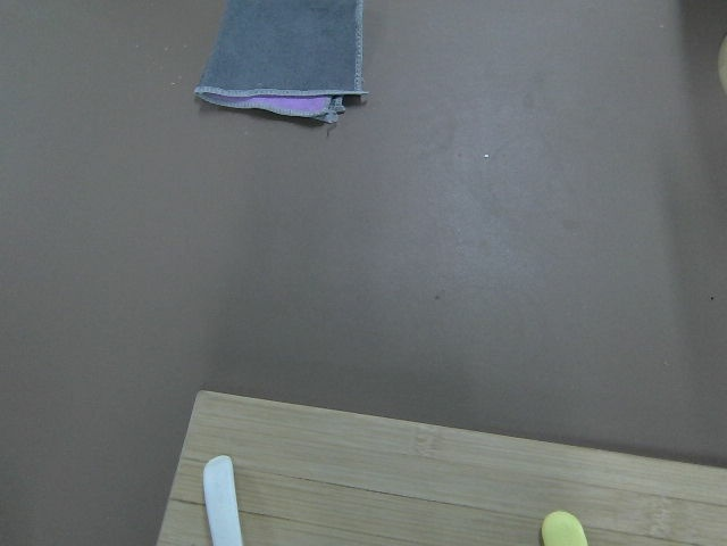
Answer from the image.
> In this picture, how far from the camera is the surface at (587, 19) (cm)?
45 cm
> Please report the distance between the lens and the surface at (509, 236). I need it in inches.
15 in
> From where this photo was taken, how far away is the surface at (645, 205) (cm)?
38 cm
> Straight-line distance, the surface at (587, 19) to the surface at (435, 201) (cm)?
22 cm
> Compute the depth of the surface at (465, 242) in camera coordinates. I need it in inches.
15 in
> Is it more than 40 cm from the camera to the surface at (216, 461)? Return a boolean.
false
